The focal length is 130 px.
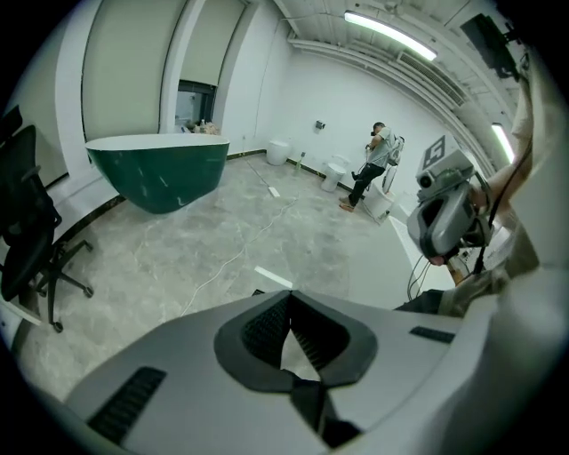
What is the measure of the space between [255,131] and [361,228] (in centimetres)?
265.0

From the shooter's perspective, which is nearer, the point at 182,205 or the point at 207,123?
the point at 182,205

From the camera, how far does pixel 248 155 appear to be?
2579mm

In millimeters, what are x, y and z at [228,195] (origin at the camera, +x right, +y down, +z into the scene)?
(-648, -346, 1397)

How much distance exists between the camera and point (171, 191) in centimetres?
83.9

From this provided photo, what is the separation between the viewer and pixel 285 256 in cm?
104.8

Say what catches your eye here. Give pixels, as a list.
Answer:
- long ceiling strip light [391,35]

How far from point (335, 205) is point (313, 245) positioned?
3.570 feet

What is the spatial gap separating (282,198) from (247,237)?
31.78 inches

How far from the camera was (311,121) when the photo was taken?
7.599 ft

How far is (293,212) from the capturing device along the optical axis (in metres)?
1.52

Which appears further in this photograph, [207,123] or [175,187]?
[207,123]

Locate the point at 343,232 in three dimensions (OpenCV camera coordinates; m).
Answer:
(0.692, 0.075, 1.555)

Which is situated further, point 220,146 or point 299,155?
point 299,155

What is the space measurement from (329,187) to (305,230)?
1.35 meters

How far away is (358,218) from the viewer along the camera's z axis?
2001 millimetres

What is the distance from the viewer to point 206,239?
0.92 meters

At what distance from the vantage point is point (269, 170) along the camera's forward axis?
2296 millimetres
